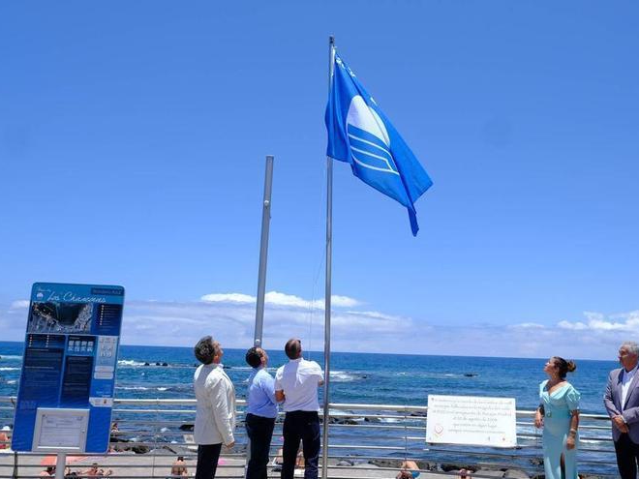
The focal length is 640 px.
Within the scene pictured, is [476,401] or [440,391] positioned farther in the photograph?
[440,391]

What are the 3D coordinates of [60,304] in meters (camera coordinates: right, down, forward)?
(-2.30, 0.58, 5.88)

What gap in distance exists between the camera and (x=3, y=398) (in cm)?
709

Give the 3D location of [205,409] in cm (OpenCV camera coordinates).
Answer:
(-95, 143, 549)

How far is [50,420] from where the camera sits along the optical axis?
571 centimetres

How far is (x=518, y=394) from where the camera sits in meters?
53.6

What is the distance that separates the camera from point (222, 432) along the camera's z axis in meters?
5.40

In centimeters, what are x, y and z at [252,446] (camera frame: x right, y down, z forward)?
(-63, 194, 609)

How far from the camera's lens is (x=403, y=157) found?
7.19 metres

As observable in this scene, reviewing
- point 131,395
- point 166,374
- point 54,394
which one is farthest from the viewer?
point 166,374

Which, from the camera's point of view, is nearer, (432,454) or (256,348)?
(256,348)

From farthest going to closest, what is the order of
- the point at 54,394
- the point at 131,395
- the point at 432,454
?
1. the point at 131,395
2. the point at 432,454
3. the point at 54,394

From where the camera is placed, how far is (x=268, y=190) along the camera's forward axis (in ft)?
22.7

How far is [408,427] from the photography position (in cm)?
726

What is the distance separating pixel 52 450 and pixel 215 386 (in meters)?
1.58

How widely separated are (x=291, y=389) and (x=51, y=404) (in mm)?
2082

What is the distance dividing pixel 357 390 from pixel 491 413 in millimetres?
45770

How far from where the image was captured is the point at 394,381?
63855 mm

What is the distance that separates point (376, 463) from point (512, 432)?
31.5ft

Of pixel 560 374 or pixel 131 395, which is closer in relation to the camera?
pixel 560 374

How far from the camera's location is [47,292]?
19.3 ft

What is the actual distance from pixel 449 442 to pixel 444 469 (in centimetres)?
1087

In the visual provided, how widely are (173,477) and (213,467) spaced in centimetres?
166
